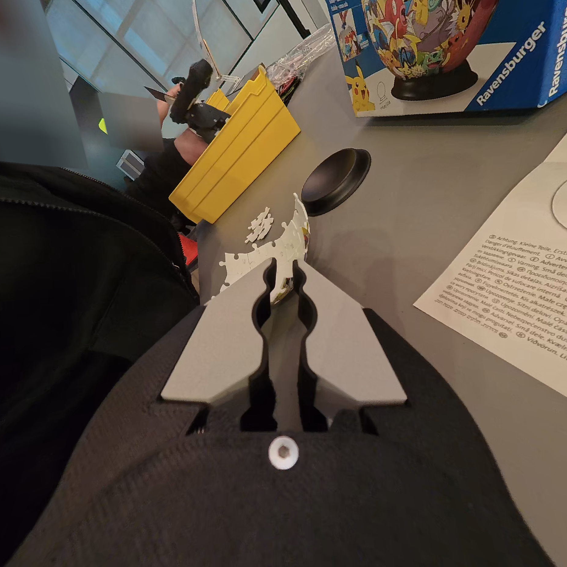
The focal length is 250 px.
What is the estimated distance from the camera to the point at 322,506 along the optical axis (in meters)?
0.043

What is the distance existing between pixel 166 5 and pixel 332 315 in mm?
5485

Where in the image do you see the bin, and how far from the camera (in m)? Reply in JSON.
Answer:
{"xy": [241, 144], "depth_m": 0.442}

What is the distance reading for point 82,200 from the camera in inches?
11.56

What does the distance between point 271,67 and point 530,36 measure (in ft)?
2.723

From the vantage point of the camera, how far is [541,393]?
0.311 feet

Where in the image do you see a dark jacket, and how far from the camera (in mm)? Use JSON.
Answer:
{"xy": [70, 277], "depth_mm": 227}

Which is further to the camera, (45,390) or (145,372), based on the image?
(45,390)

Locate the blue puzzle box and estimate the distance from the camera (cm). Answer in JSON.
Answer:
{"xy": [465, 49], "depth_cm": 15.3}

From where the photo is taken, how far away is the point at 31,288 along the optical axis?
7.87 inches

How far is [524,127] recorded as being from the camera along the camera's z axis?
0.153m

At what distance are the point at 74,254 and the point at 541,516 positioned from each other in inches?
13.44

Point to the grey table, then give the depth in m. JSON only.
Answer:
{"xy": [402, 213], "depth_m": 0.187}

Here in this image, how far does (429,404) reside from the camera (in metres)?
0.063

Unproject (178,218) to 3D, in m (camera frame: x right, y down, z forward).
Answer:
(-0.276, -0.171, 0.646)

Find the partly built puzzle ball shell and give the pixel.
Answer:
(294, 236)

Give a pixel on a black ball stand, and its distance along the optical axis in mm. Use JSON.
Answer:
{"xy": [335, 182], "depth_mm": 253}

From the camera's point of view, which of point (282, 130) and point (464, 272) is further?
point (282, 130)

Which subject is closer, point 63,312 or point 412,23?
point 412,23

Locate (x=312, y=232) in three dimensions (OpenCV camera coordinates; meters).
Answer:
(0.031, -0.055, 0.261)

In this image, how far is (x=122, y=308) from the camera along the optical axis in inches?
10.19

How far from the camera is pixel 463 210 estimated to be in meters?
0.154

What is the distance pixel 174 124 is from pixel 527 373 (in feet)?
16.658
